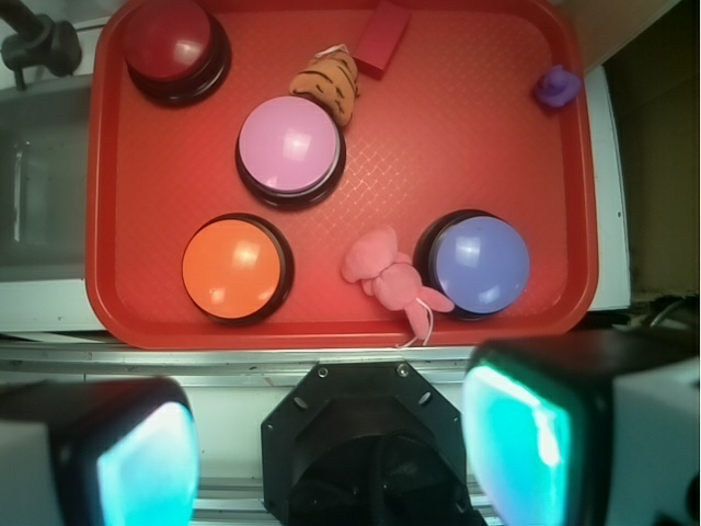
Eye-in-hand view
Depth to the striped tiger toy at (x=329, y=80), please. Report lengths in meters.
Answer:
0.269 meters.
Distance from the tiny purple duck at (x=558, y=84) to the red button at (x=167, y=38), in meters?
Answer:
0.312 meters.
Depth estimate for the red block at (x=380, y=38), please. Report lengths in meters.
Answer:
0.292 meters.
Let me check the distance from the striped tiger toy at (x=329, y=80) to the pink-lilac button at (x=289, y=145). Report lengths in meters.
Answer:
0.060 meters.
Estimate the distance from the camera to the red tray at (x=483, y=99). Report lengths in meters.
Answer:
0.301 meters.
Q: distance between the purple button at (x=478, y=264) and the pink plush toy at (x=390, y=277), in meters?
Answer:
0.064 meters.
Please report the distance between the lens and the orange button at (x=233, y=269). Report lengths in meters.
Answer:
0.253 meters.
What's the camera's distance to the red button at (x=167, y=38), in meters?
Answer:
0.263 meters.
